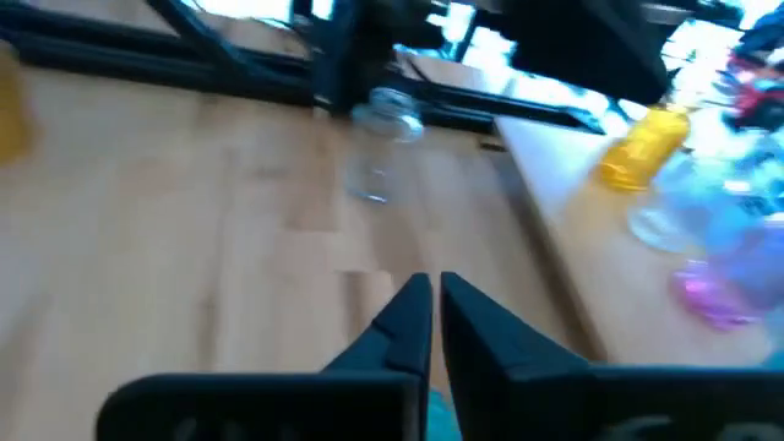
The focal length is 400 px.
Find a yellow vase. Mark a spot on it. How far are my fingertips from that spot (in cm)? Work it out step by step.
Where the fingertips would meet: at (437, 288), depth ≈ 10.9 cm
Yellow vase: at (638, 154), depth ≈ 43.2 cm
Ahead = object depth - fingertip depth = 43.2 - 10.9 = 32.3 cm
Right of the fingertips ≈ 25.2 cm
Down from the fingertips ≈ -9.1 cm
Total distance = √(ahead² + right² + down²) = √(32.3² + 25.2² + (-9.1)²) = 42.0 cm
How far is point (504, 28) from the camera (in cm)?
20.0
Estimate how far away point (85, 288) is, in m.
0.260
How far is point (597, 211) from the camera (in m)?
0.417
